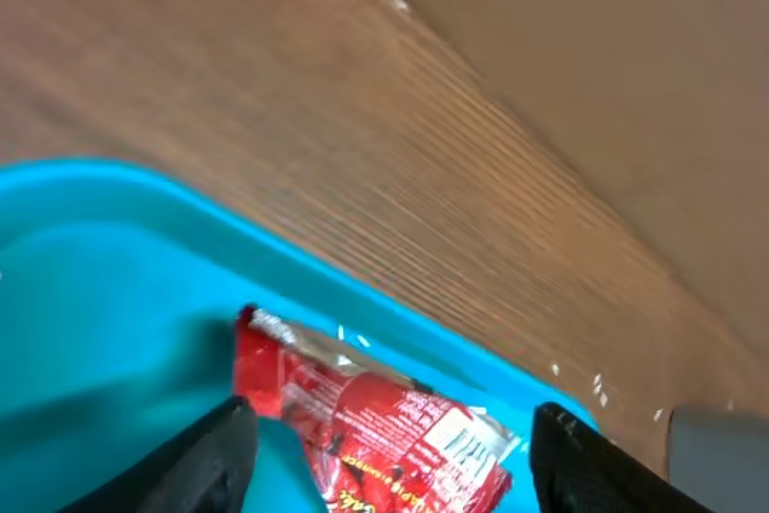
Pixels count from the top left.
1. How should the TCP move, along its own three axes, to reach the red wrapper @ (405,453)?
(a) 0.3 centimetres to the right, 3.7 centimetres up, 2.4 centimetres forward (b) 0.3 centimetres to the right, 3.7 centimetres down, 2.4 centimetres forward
(b) 0.3 centimetres to the right, 3.7 centimetres down, 2.4 centimetres forward
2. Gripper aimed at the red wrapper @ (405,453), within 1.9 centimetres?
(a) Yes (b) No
(b) No
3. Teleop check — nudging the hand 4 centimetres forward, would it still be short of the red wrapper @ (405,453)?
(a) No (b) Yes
(a) No
